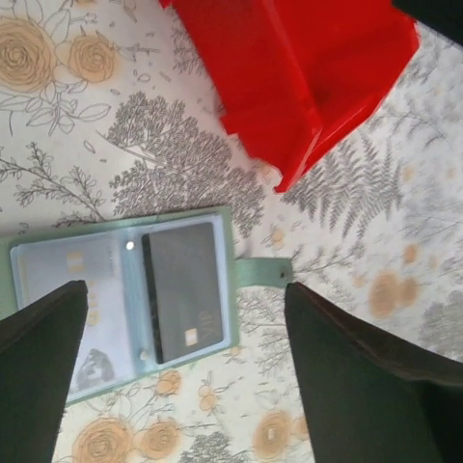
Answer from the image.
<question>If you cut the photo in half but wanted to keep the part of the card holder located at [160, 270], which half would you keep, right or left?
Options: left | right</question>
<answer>left</answer>
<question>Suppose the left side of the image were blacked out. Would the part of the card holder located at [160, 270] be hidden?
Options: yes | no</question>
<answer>yes</answer>
